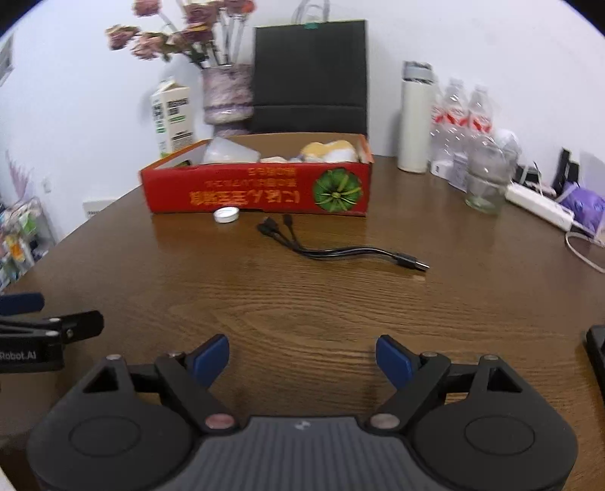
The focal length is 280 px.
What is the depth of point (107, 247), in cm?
31.3
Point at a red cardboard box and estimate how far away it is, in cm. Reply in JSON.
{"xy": [260, 193], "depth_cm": 34.1}
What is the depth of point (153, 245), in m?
0.308
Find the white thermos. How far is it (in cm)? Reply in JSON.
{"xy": [416, 117], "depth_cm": 44.8}
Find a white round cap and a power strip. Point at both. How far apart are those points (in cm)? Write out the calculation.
White round cap: pixel (225, 214), depth ≈ 34.2 cm
Power strip: pixel (537, 206), depth ≈ 36.2 cm
Difference in the image plane ≈ 51.5 cm
Depth difference = 36.2 - 34.2 = 2.0 cm
Distance = sqrt(difference in the image plane^2 + depth difference^2) = sqrt(51.5^2 + 2.0^2) = 51.5 cm
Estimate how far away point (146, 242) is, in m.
0.315
